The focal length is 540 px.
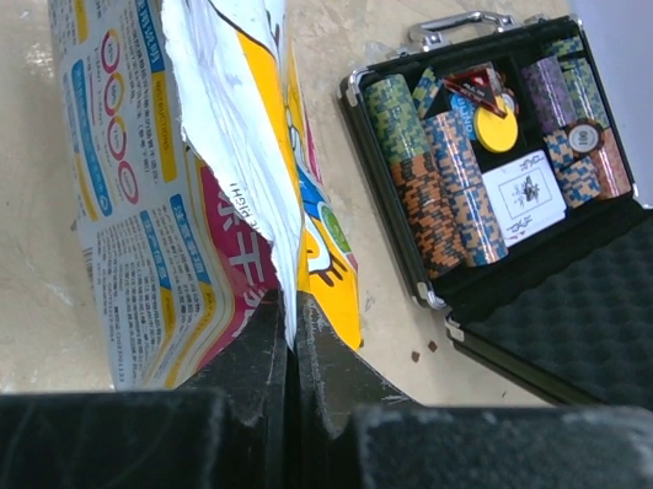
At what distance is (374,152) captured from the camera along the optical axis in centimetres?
43.4

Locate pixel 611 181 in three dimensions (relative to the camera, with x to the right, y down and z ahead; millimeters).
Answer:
(285, -64, 546)

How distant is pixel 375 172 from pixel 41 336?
0.275 metres

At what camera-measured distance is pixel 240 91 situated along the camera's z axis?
13.9 cm

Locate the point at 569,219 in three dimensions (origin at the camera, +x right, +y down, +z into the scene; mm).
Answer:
(234, -25, 527)

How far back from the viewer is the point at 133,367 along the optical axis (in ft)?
0.740

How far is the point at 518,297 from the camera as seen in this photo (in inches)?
18.67

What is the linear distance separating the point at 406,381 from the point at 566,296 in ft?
0.508

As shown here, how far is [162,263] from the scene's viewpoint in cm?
20.0

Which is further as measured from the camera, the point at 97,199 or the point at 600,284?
the point at 600,284

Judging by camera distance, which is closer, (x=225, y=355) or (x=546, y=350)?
(x=225, y=355)

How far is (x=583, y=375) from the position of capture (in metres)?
0.375

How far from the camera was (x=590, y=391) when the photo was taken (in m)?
0.361

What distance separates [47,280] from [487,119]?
398 millimetres

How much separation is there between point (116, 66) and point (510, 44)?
16.47 inches

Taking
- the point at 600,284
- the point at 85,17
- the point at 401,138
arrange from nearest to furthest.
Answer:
the point at 85,17, the point at 401,138, the point at 600,284

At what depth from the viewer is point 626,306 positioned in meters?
0.443

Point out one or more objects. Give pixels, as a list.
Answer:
- bag (172, 182)
